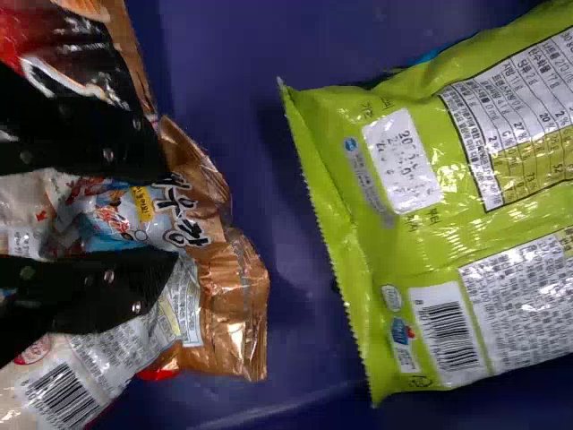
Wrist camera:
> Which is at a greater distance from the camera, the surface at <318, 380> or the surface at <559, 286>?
The surface at <318, 380>.
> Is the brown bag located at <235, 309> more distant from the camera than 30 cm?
No.
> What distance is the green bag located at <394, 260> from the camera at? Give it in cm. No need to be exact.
16 cm.
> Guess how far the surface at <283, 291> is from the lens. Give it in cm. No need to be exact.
20 cm.
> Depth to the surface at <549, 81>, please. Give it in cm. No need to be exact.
14 cm.
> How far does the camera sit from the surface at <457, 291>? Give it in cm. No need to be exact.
15 cm.
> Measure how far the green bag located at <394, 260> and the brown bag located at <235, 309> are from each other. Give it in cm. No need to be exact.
7 cm.
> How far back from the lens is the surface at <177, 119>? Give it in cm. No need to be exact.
20 cm.
